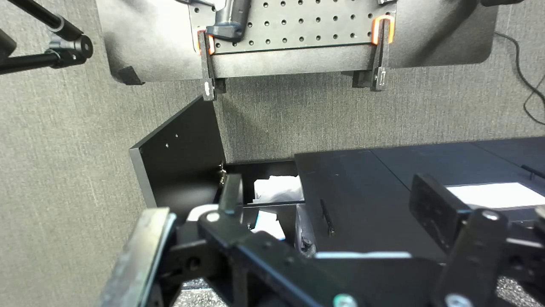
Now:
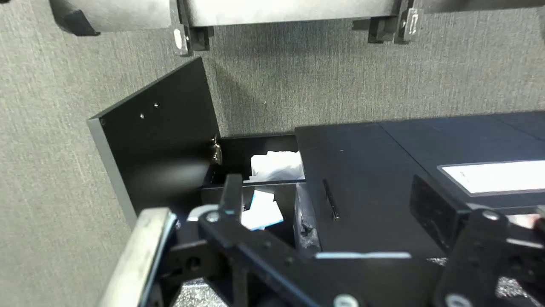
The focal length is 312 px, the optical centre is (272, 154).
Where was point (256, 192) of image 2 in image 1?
[260, 212]
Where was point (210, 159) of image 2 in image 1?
[217, 183]
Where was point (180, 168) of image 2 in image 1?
[194, 190]
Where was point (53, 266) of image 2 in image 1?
[61, 289]
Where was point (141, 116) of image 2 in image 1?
[166, 144]
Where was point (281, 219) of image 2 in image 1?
[283, 237]
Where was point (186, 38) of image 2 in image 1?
[213, 88]
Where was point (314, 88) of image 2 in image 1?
[312, 117]
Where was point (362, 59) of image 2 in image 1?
[354, 92]
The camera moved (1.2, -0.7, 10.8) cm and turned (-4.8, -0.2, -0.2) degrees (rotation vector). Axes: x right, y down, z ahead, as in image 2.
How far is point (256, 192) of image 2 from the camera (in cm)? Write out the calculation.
Match in image 1: (260, 212)
Lens distortion: small
Corrected for the turn = (260, 212) rotated by (4.8, 0.2, 0.2) degrees = (261, 185)
Parallax in y = 185 - 192 = -7 px, too small to triangulate
Estimated depth ~ 87.4 cm
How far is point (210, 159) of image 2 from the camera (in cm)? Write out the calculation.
Match in image 1: (217, 183)
Lens distortion: small
Corrected for the turn = (217, 183) rotated by (4.8, 0.2, 0.2) degrees = (218, 157)
Parallax in x = 218 - 210 = 8 px, too small to triangulate
Estimated depth ~ 108.9 cm
